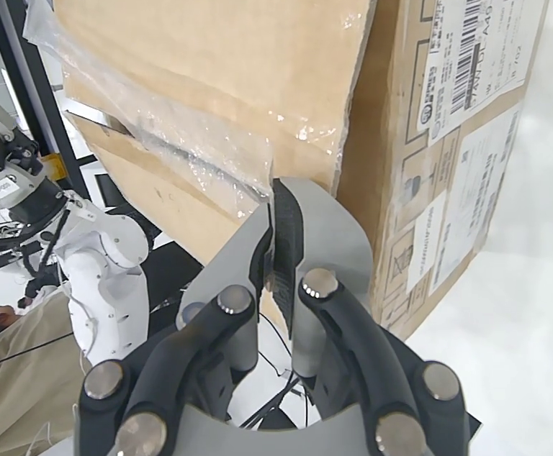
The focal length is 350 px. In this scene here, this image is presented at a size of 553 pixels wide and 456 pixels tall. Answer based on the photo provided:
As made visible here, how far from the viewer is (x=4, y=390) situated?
31.77 inches

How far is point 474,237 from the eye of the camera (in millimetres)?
237

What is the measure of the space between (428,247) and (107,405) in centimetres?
15.1

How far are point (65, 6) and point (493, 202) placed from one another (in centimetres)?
34.9

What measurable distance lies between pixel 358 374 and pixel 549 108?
22.1 cm

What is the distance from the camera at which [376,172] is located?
118 millimetres

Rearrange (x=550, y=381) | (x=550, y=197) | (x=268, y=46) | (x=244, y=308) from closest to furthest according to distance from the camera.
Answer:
1. (x=244, y=308)
2. (x=268, y=46)
3. (x=550, y=197)
4. (x=550, y=381)

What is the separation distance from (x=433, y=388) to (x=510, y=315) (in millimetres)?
272

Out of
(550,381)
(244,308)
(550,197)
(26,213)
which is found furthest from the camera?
(26,213)

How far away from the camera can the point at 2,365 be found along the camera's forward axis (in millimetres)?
816

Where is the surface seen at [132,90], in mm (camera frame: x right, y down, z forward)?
(-86, -77, 195)

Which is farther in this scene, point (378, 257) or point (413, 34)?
point (378, 257)

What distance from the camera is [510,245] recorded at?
0.850ft

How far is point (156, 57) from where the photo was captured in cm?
16.4

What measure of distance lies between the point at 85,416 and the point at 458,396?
0.071 metres

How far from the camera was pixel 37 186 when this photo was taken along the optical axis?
0.399 meters

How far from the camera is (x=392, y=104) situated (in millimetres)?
103

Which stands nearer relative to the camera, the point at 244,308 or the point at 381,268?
the point at 244,308

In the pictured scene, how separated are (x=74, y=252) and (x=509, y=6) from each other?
1.628 feet

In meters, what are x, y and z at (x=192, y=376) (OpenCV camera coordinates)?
(-0.017, 0.030, 0.073)

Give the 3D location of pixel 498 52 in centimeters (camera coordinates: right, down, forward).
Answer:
(9.9, -7.6, 14.2)

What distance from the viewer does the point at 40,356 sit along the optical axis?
0.840m
